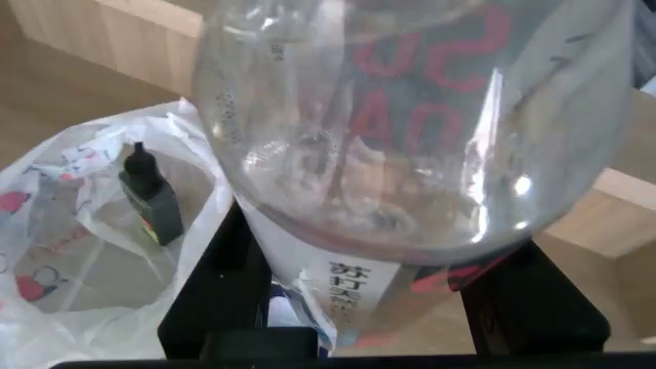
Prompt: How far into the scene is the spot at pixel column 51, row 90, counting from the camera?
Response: 49.0 cm

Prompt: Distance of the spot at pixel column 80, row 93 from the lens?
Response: 49.8 cm

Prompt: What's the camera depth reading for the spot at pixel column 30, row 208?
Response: 36.7 cm

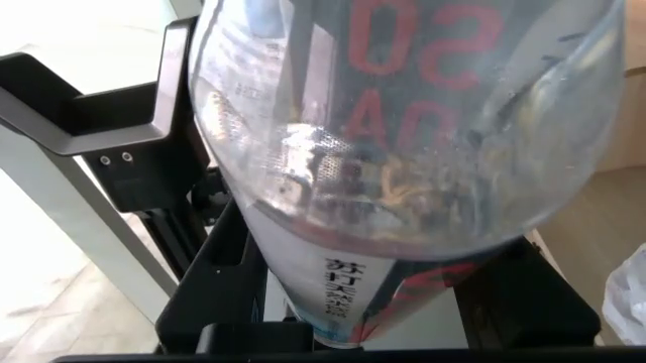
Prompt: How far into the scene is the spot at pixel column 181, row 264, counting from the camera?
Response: 34.9 cm

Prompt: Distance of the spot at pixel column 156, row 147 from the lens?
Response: 26.5 cm

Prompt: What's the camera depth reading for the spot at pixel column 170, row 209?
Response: 30.8 cm

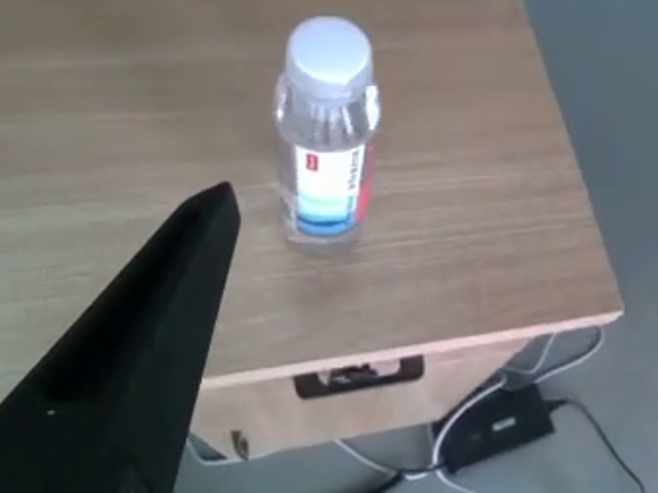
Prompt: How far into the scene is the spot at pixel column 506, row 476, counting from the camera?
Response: 113.5 cm

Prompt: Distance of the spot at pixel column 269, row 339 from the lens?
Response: 44.0 cm

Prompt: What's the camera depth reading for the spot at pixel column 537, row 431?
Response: 114.4 cm

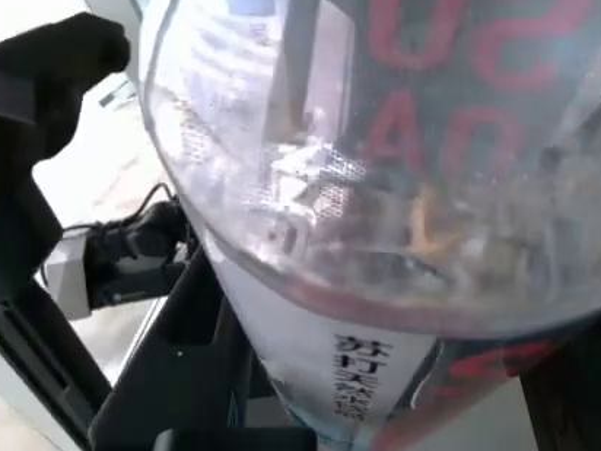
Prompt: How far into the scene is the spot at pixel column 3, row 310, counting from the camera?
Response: 33.3 cm

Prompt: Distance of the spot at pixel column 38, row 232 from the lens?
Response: 31.3 cm

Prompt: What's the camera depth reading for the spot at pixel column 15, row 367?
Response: 36.8 cm

